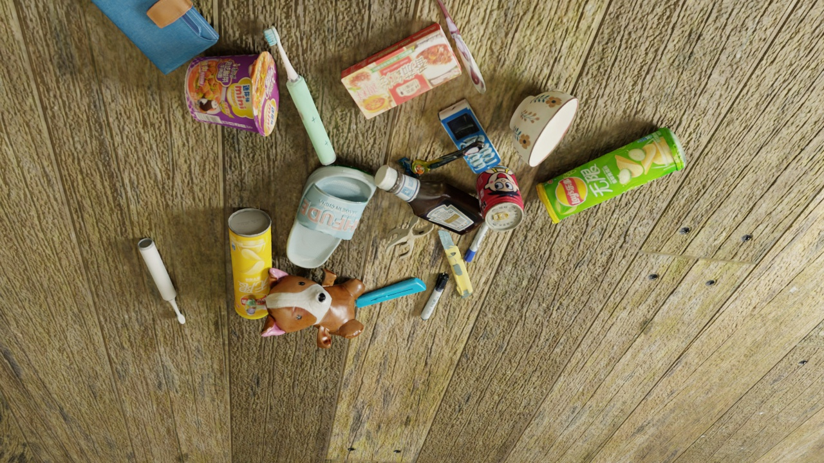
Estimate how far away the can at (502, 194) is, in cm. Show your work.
Edges: (494, 167), (508, 230)
True span parallel to the image plane ≈ 10.3 cm
Apparent span = sqrt((508 - 494)^2 + (230 - 167)^2) = 65 px
Focal length ≈ 590 px
Depth = focal length * true span / apparent span = 590 * 10.3 / 65 = 93.5 cm
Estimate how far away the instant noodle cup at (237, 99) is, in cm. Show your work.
Edges: (184, 93), (279, 93)
True span parallel to the image plane ≈ 12.6 cm
Apparent span = 279 - 184 = 95 px
Depth = focal length * true span / apparent span = 590 * 12.6 / 95 = 78.3 cm
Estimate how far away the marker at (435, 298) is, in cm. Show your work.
Edges: (445, 272), (423, 320)
True span parallel to the image plane ≈ 10.2 cm
Apparent span = sqrt((445 - 423)^2 + (320 - 272)^2) = 53 px
Depth = focal length * true span / apparent span = 590 * 10.2 / 53 = 113.5 cm
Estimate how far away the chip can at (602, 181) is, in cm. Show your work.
Edges: (544, 203), (681, 144)
True span parallel to the image plane ≈ 23.5 cm
Apparent span = sqrt((681 - 544)^2 + (203 - 144)^2) = 149 px
Depth = focal length * true span / apparent span = 590 * 23.5 / 149 = 93.1 cm
